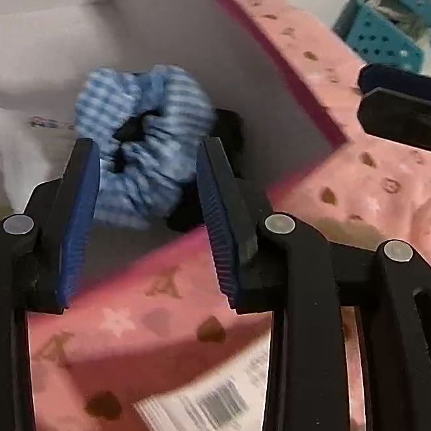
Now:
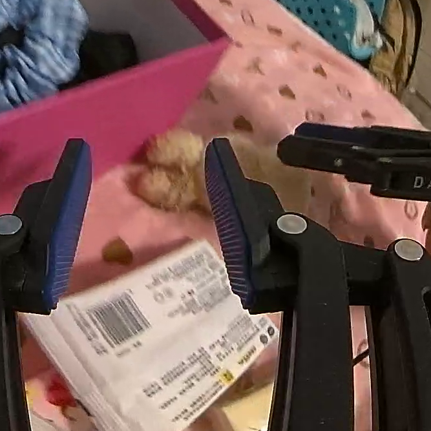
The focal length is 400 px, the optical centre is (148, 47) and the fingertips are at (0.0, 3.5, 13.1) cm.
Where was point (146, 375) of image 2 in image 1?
out of view
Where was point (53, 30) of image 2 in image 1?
[177, 128]
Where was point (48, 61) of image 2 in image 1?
[172, 162]
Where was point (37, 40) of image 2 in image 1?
[161, 139]
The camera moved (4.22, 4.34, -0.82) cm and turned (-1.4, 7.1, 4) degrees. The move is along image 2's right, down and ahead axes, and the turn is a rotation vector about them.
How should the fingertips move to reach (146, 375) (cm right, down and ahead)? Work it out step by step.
In image 1: out of view, so can't triangulate
Depth by eye ≈ 12.2 cm
Right of the camera ≈ -0.1 cm
Down from the camera ≈ 13.3 cm
Offset = (right, down, depth) - fingertips = (-0.1, 13.3, 12.2) - (0.0, 3.5, 13.1) = (-0.1, 9.8, -0.9) cm
Would the fingertips close on that exact spot? no
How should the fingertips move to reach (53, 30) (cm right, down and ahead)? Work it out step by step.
In image 1: (177, 128)
Lens distortion: small
Corrected for the turn = (177, 128) rotated by (1.4, -7.1, -4) degrees = (133, 117)
Shift in y = 117 - 30 = 87 px
Pixels from centre = 117 - 47 = 70 px
Depth = (focal length × move down - pixels from centre × move ahead) / shift = (400 × 4.34 - 70 × (-0.82)) / 87 = (1736 - (-57.4)) / 87 = 1793.4 / 87 = 20.6 cm
Right of the camera = (x - centre x) × depth / focal length = (53 - 148) × 20.6 / 400 = -4.9 cm
Down from the camera = (y - centre y) × depth / focal length = (30 - 47) × 20.6 / 400 = -0.9 cm
Offset = (right, down, depth) - fingertips = (-4.9, -0.9, 20.6) - (0.0, 3.5, 13.1) = (-4.9, -4.4, 7.5) cm
Would the fingertips close on that exact spot? no
